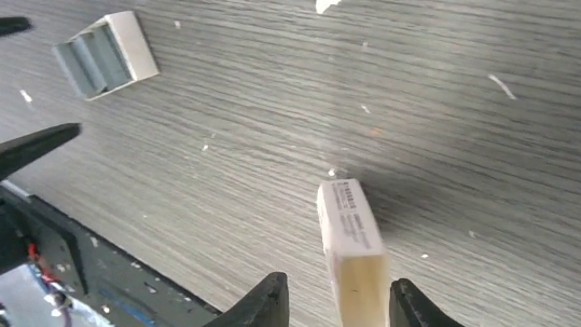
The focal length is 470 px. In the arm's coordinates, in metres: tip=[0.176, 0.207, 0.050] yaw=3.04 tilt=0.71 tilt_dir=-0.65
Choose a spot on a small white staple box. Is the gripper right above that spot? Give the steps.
Small white staple box: pixel (350, 235)
Spot straight below the gripper: (403, 232)
Gap right in the image ~ -0.002 m
Gap up in the image ~ 0.014 m
Image right, in the arm's axes = (cos(yaw), sin(yaw)) = (cos(3.04), sin(3.04)) = (-0.995, 0.101)
Image up, in the arm's axes = (-sin(yaw), cos(yaw)) = (-0.101, -0.995)
Move = gap right * image right + gap up * image up = -0.002 * (-0.995, 0.101) + 0.014 * (-0.101, -0.995) = (0.001, -0.014) m
New position = tip + move = (0.176, 0.207) + (0.001, -0.014) = (0.177, 0.193) m
Length of the move = sqrt(0.001**2 + (-0.014)**2) = 0.014 m
Lined up (within 0.02 m)? 0.014 < 0.02, so yes
